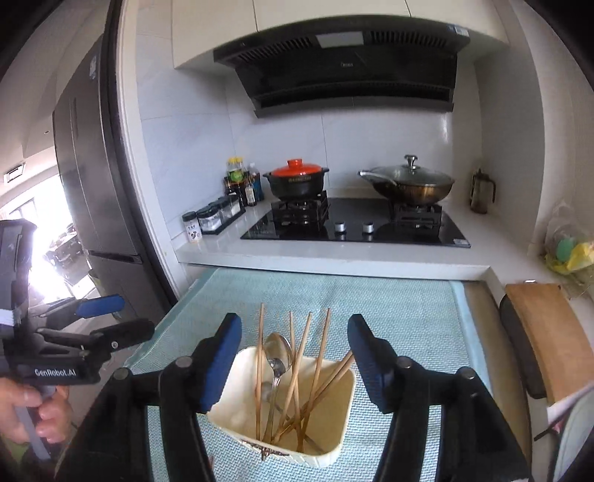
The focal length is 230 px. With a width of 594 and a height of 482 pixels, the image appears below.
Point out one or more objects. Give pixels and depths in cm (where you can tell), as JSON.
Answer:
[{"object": "holder", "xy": [238, 393], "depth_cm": 26.3}, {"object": "wooden board", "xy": [550, 334]}, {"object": "dark fridge", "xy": [93, 185]}, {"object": "chopsticks", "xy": [260, 334]}]

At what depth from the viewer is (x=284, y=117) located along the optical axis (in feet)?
3.089

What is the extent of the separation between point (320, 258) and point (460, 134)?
0.899 metres

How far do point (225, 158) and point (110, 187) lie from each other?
0.574 meters

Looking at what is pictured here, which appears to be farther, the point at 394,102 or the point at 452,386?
the point at 394,102

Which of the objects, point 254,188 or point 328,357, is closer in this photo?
point 328,357

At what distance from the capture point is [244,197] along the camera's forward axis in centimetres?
107.0

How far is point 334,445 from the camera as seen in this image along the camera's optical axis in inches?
6.63

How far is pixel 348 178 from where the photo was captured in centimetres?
101.5

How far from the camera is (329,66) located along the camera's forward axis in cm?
62.5

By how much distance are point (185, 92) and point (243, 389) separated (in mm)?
1021

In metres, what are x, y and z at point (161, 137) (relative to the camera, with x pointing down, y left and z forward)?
(-0.424, 0.471, 0.631)

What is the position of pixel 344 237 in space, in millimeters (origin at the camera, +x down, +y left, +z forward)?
(-57, -152, 672)

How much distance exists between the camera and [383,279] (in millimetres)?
561

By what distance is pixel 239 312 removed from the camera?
54.1cm

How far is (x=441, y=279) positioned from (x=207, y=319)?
2.011 ft

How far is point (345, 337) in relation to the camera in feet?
1.423

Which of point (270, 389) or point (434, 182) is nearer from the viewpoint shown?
point (270, 389)
